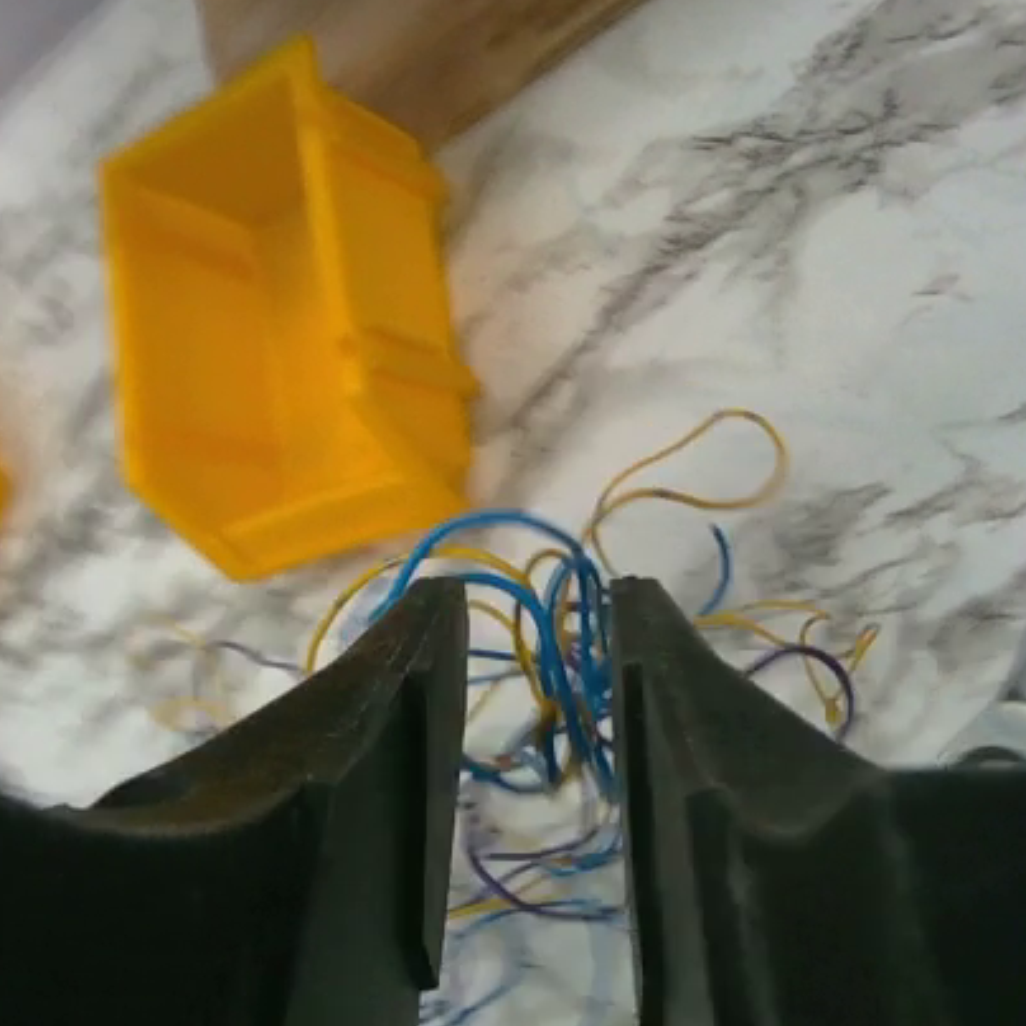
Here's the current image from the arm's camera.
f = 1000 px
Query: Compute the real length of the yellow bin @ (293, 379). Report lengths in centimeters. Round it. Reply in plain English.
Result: The overall length of the yellow bin @ (293, 379) works out to 18cm.
